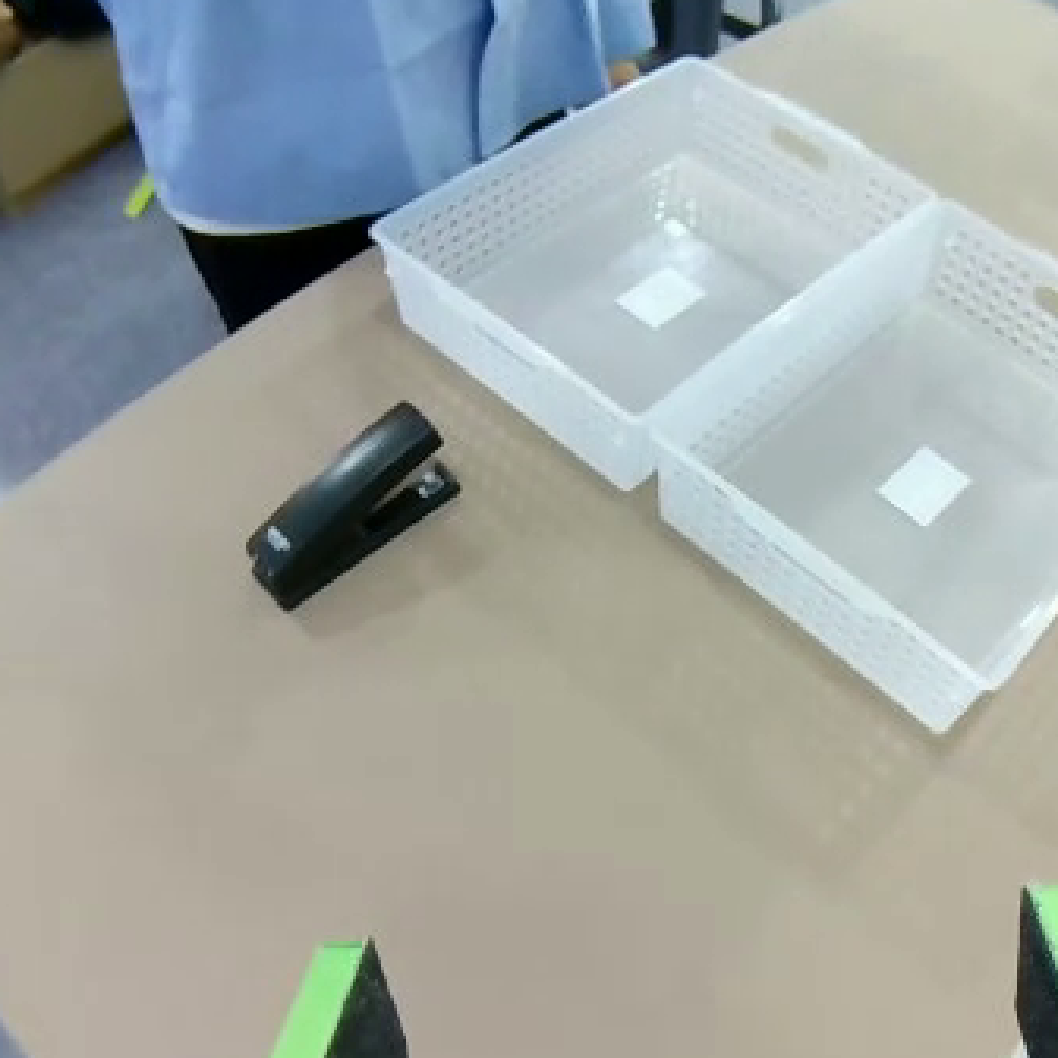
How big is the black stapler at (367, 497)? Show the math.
True size ≈ 11.6 cm
Endpoints: (263, 581), (440, 439)
Apparent size = √((440 − 263)² + (581 − 439)²) = 227 px
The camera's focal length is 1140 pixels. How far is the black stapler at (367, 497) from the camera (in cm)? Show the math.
Distance = focal length × true size ÷ apparent size = 1140 × 11.6 ÷ 227 = 58.3 cm
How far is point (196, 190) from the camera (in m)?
0.740
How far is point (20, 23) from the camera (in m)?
1.789
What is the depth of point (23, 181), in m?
2.015
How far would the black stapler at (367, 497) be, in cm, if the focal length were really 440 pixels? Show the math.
Distance = focal length × true size ÷ apparent size = 440 × 11.6 ÷ 227 = 22.5 cm
